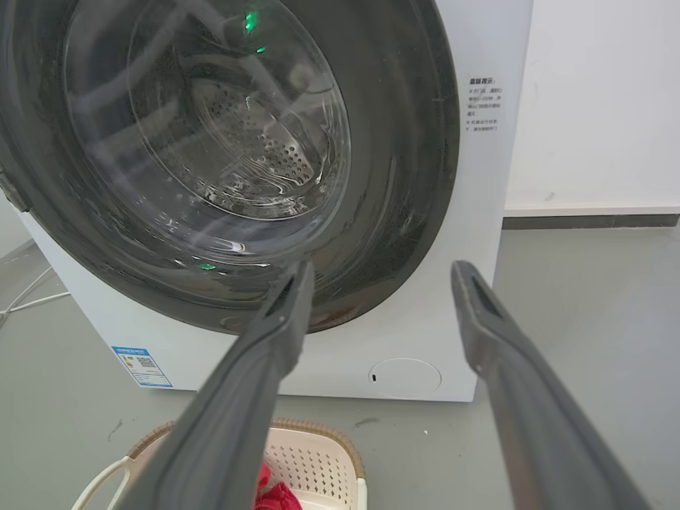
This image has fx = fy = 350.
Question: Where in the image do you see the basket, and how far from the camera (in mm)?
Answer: <311, 456>, 469 mm

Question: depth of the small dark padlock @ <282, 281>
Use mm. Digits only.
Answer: Not in the image

